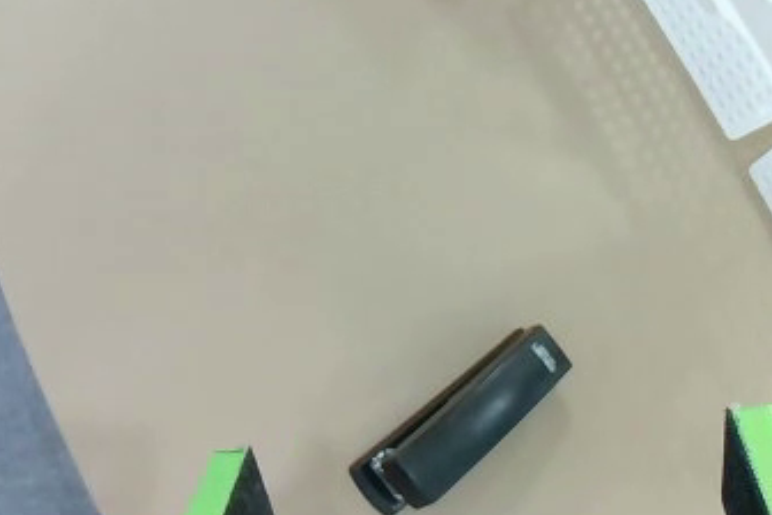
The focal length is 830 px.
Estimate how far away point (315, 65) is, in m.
0.465
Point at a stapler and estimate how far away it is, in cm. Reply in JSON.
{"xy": [465, 447], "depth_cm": 37.3}
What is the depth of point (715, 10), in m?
0.477
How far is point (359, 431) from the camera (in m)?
0.412
